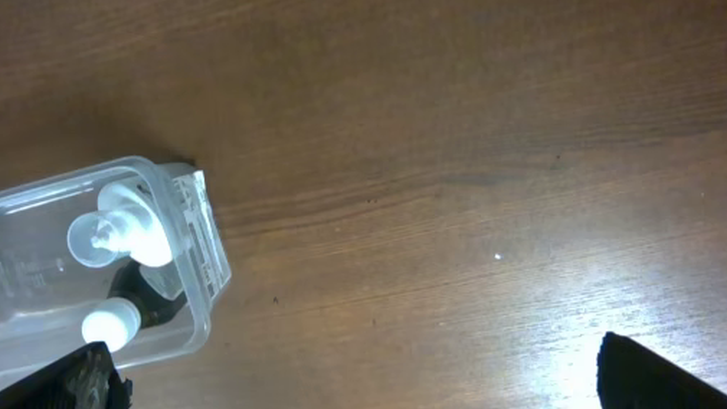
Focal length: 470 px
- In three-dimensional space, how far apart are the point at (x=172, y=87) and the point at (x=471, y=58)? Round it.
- 9 inches
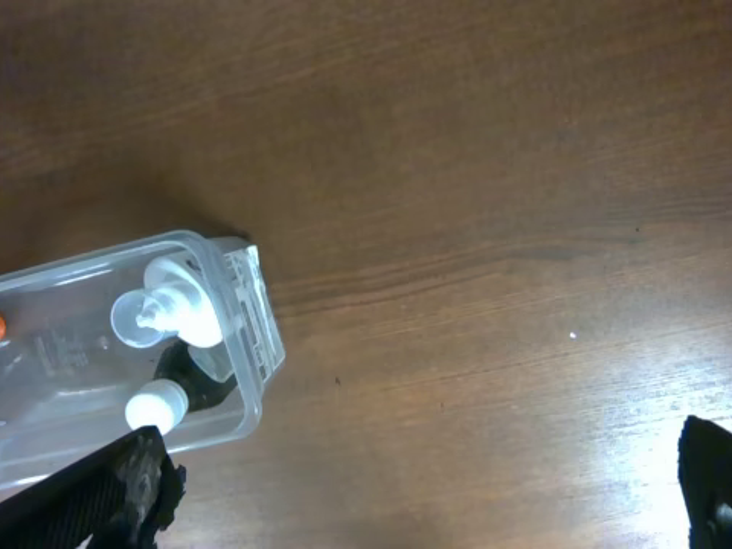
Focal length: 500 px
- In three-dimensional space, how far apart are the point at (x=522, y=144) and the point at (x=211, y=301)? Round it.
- 9 inches
